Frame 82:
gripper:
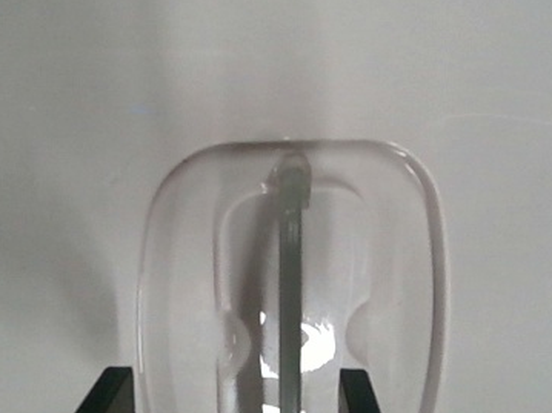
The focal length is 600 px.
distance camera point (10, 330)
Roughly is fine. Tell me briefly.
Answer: Somewhere near 18 centimetres.
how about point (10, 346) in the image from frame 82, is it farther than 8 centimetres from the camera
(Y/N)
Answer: Y
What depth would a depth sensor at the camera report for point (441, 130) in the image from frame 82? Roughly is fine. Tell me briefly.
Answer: It's roughly 18 centimetres from the lens.
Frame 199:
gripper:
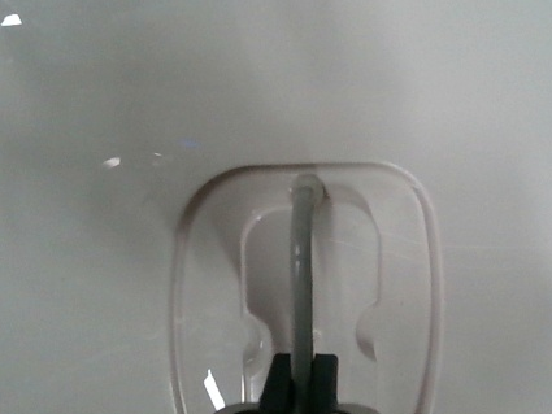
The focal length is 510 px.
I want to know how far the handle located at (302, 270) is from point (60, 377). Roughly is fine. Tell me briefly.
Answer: It's about 10 centimetres.
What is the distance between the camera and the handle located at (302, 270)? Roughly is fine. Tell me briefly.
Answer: It's roughly 17 centimetres from the lens.
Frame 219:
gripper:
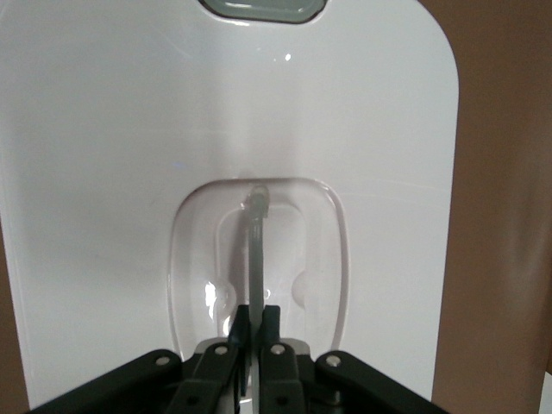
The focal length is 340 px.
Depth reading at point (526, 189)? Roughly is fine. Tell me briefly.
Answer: 47 centimetres or so.
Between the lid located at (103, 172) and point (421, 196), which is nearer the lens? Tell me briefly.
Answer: Pretty sure it's the lid located at (103, 172).
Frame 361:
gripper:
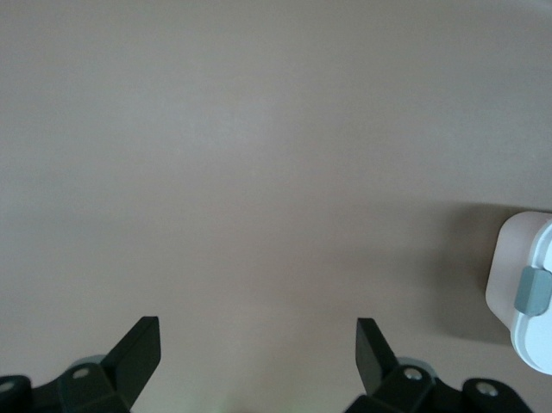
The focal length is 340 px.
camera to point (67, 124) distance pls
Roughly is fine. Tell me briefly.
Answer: 64 centimetres from the camera.
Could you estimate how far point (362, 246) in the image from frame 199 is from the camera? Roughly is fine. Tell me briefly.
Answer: 21 centimetres.
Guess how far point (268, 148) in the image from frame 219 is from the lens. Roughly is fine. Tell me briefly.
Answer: 21 centimetres, roughly.
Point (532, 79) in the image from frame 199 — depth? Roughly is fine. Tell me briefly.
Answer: Close to 19 centimetres.
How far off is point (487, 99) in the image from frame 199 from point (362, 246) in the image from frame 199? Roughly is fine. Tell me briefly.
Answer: They're about 8 centimetres apart.
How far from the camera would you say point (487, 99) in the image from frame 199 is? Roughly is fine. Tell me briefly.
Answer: 20 centimetres from the camera.
